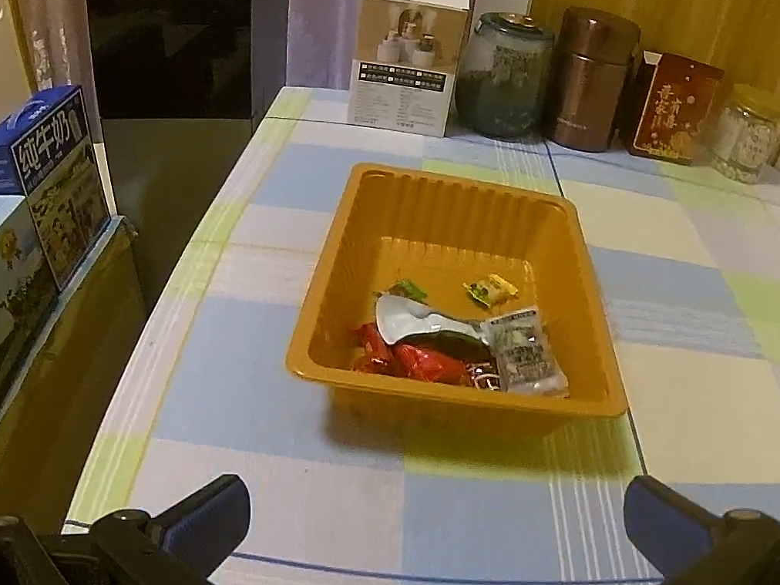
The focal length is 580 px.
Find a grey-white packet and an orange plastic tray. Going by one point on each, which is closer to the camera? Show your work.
Grey-white packet: pixel (526, 351), depth ≈ 41.5 cm
Orange plastic tray: pixel (453, 202), depth ≈ 53.4 cm
Compare the depths: 41.5 < 53.4
Closer to the camera: grey-white packet
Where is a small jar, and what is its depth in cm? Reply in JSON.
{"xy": [748, 133], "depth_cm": 75.0}
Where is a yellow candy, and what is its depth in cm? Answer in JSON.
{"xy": [493, 287], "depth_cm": 51.3}
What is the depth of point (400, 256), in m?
0.535
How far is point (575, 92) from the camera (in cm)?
72.7
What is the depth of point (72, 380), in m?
0.844
